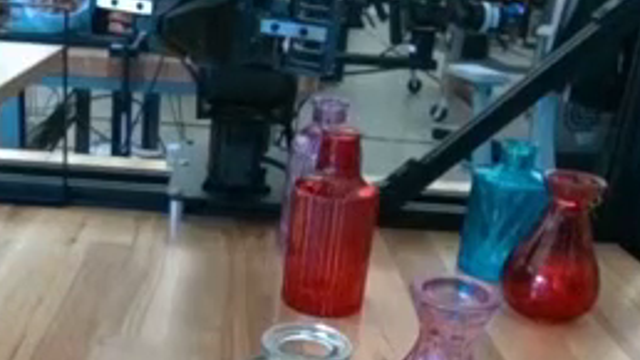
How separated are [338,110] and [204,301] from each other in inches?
7.44

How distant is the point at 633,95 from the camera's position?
77.5 centimetres

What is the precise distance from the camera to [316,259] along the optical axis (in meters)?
0.56

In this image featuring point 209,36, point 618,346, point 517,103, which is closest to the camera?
point 209,36

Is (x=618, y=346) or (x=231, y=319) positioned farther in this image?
(x=618, y=346)

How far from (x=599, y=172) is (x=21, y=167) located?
0.56m

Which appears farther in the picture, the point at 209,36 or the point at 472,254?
the point at 472,254

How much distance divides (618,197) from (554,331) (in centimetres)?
25.0

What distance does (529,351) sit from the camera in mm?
554

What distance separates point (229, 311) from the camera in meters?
0.56

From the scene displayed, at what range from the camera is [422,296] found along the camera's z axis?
344 mm

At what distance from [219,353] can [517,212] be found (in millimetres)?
280

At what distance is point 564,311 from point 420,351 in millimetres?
277

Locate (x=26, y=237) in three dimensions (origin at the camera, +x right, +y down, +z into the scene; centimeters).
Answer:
(-24.9, 4.7, 65.3)

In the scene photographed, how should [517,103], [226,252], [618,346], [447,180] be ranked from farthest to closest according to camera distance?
[447,180] → [517,103] → [226,252] → [618,346]

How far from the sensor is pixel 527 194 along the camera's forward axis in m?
0.65

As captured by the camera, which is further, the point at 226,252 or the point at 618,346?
the point at 226,252

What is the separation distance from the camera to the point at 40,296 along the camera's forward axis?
1.785 feet

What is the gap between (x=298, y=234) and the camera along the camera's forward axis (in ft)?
1.87

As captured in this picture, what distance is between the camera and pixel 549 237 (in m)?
0.61

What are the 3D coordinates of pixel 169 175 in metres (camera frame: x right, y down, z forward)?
(-0.149, -0.005, 0.784)

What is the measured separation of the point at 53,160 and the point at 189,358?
1.251 feet

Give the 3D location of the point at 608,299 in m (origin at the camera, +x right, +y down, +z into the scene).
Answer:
(0.225, 0.096, 0.664)
